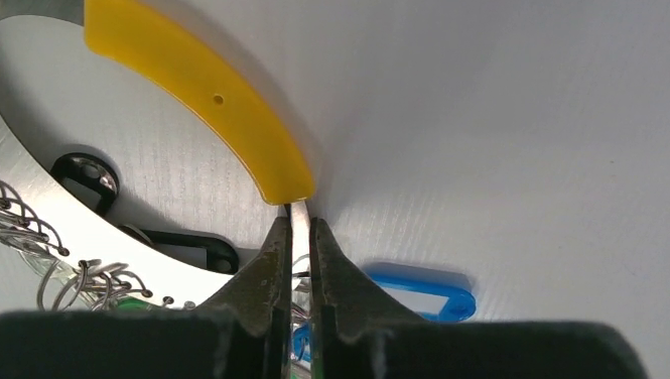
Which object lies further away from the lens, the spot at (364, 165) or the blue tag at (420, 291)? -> The blue tag at (420, 291).
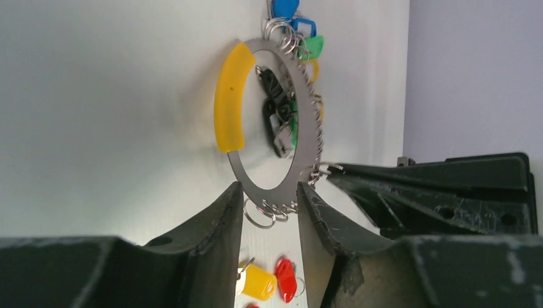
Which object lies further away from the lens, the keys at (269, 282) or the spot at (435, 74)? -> The spot at (435, 74).
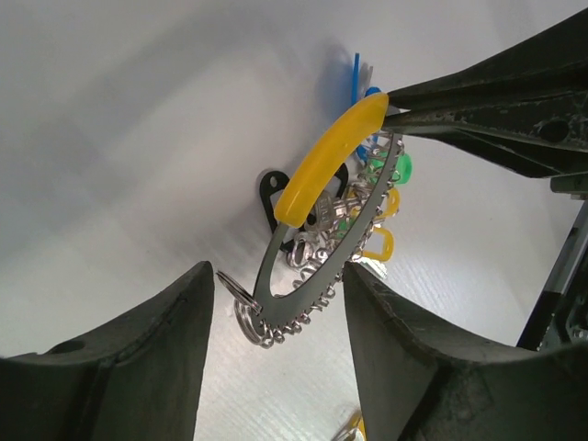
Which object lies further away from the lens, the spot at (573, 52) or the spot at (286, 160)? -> The spot at (286, 160).
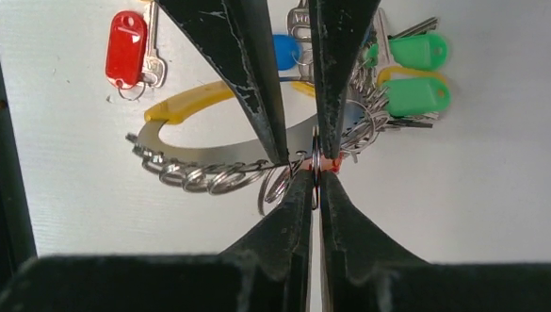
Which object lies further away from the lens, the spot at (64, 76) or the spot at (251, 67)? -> The spot at (64, 76).
